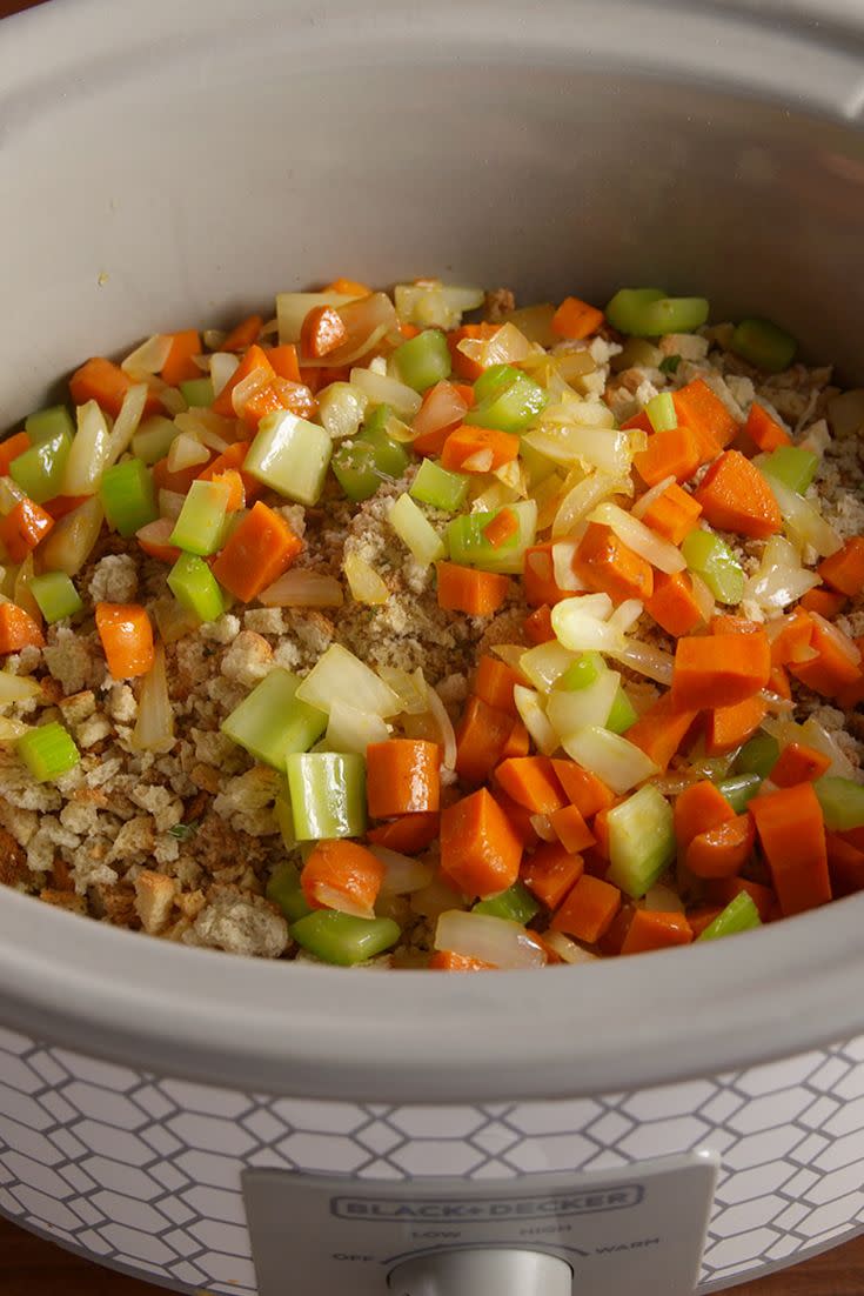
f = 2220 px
estimated 3D distance, the diced celery at x=640, y=841 to the diced carrot at x=795, y=846 (inches):
1.3
breadth of the diced celery at x=640, y=841 (inches):
0.6
the translucent onion piece at x=154, y=709 major axis length (inches):
1.0
